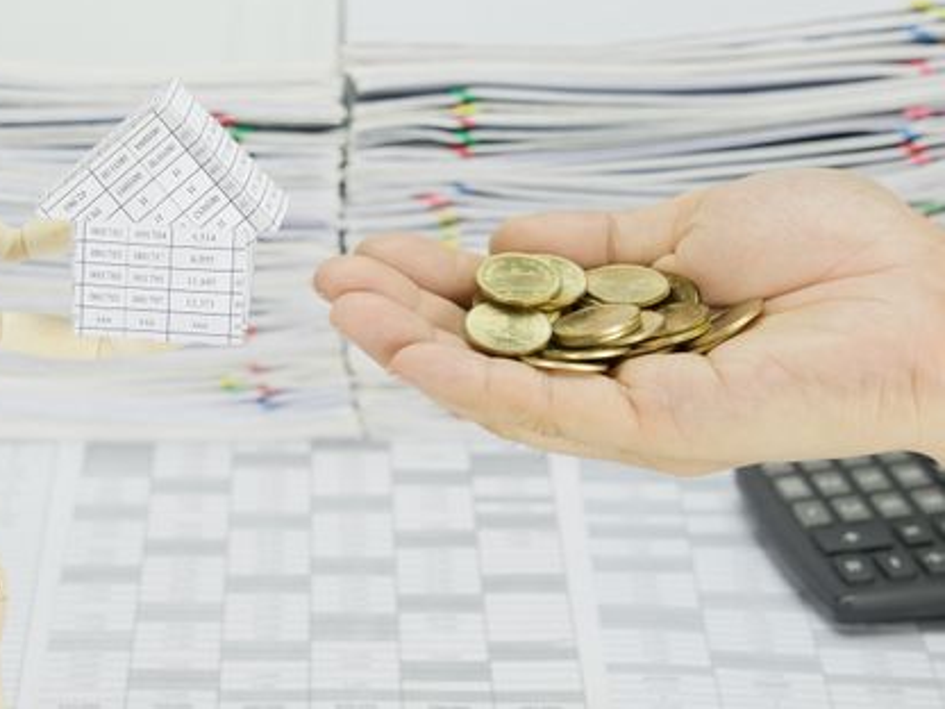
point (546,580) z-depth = 0.770 meters.
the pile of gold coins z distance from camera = 0.706 meters.
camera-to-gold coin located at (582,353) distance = 0.687 meters.
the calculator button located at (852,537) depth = 0.763 meters.
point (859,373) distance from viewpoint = 0.678 meters.
